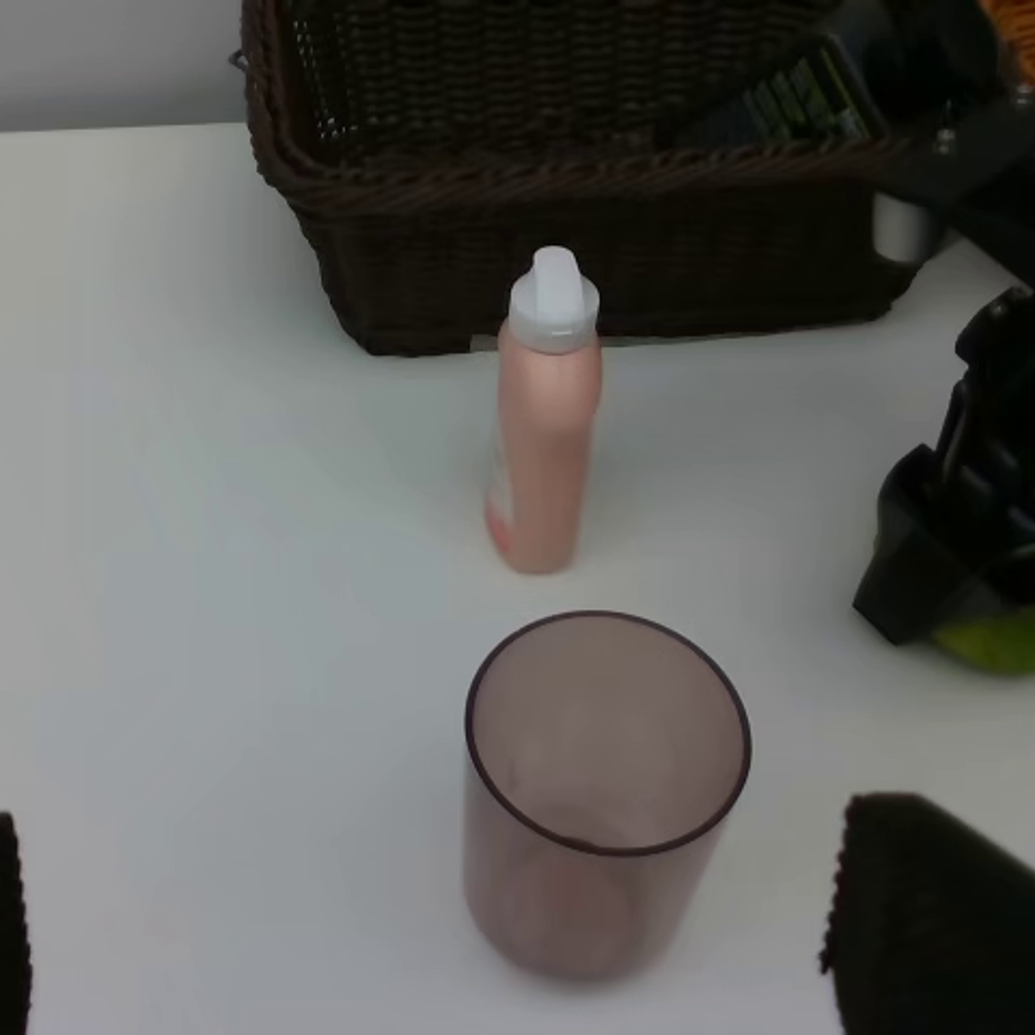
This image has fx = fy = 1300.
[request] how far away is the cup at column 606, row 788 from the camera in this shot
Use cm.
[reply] 38.6
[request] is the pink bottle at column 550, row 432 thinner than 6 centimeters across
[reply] Yep.
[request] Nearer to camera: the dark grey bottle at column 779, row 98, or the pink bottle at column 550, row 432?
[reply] pink bottle
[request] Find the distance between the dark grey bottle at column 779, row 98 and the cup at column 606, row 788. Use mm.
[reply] 281
